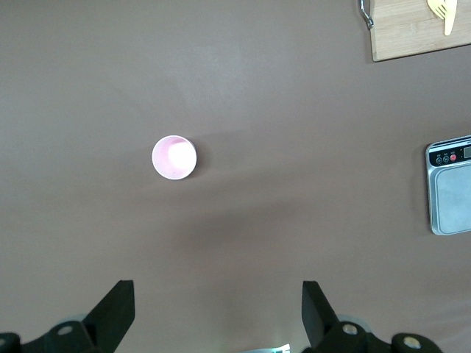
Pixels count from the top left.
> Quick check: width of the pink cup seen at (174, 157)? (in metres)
about 0.08 m
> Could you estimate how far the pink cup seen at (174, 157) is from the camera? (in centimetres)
about 56 cm
